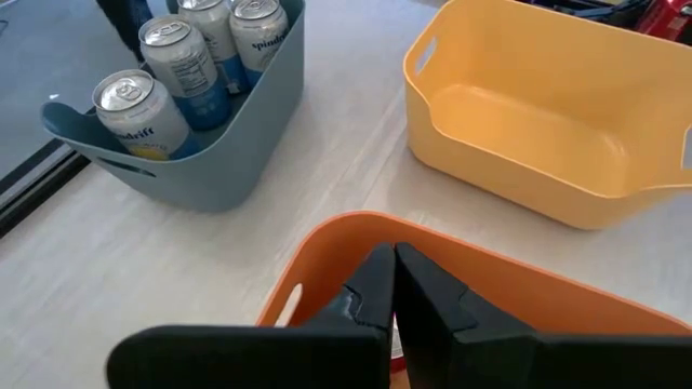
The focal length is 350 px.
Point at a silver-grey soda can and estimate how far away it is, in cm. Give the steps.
Location: (137, 112)
Opposite edges: (116, 136), (172, 101)
Apparent span = sqrt((172 - 116)**2 + (136 - 101)**2) = 66 px
Real span ~ 6.0 cm
Distance from the camera = focal length * real span / apparent span = 350 * 6.0 / 66 = 31.8 cm
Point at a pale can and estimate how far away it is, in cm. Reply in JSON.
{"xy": [176, 54], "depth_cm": 36.5}
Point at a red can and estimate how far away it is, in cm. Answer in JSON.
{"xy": [664, 21], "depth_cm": 41.0}
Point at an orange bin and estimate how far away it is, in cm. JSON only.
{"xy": [558, 304], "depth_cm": 23.6}
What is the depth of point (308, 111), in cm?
48.2
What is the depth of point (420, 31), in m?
0.574
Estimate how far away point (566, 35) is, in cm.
38.5
